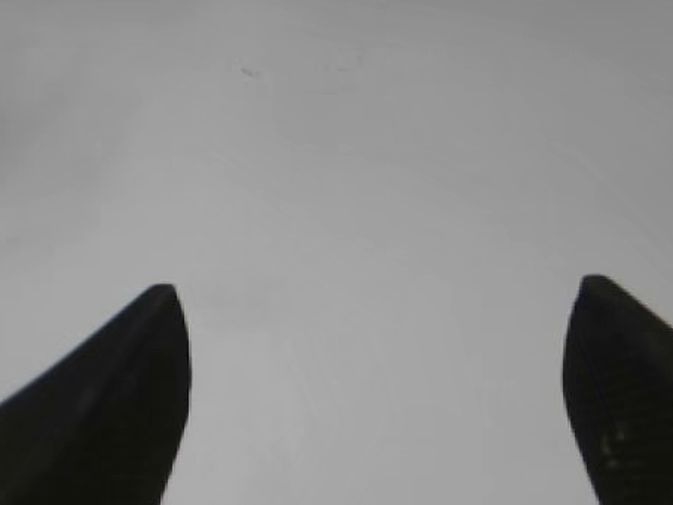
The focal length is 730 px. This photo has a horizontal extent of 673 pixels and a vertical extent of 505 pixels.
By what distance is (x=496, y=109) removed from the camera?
0.414m

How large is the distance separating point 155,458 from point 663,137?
1.204ft

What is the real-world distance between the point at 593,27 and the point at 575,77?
5.0 cm

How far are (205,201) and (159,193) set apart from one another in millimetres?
25

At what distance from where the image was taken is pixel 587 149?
0.394 meters

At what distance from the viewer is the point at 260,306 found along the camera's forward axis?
34.8cm

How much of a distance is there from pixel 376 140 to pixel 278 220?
7.5cm

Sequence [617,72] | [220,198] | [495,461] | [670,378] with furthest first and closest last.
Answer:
[617,72] → [220,198] → [495,461] → [670,378]

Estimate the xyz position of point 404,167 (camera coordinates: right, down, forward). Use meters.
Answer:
(0.037, -0.046, 0.391)

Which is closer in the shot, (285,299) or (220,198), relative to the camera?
(285,299)

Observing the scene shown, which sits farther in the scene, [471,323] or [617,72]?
[617,72]

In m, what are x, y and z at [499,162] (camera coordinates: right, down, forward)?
(0.089, -0.049, 0.391)

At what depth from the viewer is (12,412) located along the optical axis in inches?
3.39

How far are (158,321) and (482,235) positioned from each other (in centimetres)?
27.6

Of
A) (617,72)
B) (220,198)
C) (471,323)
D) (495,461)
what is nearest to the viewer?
(495,461)

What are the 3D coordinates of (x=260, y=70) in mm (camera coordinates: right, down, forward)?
(-46, -110, 438)

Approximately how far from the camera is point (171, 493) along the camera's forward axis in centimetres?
30.3

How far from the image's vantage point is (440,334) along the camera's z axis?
0.335 metres

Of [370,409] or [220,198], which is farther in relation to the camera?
[220,198]

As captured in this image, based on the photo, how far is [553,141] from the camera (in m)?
0.397

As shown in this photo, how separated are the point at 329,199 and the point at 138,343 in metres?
0.284

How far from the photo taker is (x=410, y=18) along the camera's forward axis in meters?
0.462

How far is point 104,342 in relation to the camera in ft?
0.329
